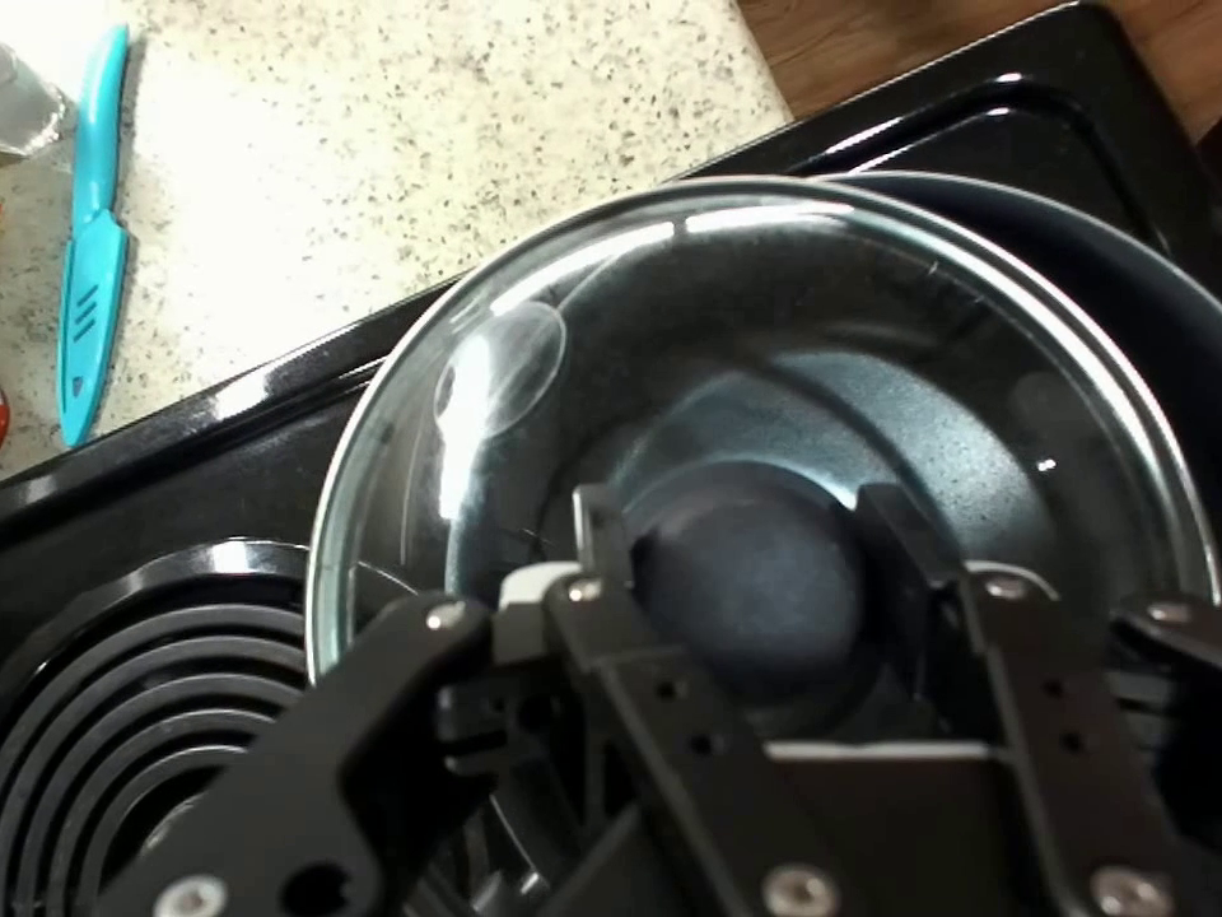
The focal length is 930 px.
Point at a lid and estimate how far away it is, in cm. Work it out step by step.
Location: (754, 345)
Opposite edges: (315, 537), (1117, 349)
Apparent span = √((1117 - 315)² + (537 - 349)²) = 824 px
Actual span ≈ 16.7 cm
Distance = focal length × actual span / apparent span = 930 × 16.7 / 824 = 18.8 cm
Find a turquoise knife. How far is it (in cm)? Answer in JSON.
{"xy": [97, 250], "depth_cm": 41.5}
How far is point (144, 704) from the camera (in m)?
0.321
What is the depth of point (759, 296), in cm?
19.8
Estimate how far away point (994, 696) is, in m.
0.099
